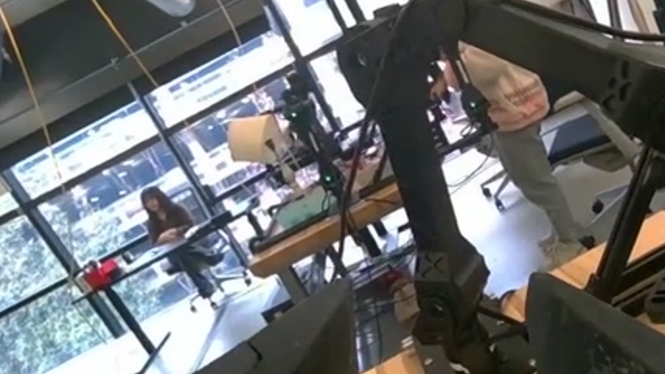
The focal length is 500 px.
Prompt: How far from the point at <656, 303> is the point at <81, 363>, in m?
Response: 4.681

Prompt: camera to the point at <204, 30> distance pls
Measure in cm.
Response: 389.4

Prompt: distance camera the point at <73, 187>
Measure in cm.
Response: 406.4

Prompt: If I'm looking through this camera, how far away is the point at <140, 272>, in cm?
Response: 414.0

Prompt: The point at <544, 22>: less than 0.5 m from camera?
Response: yes

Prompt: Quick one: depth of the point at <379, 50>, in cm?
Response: 42.0

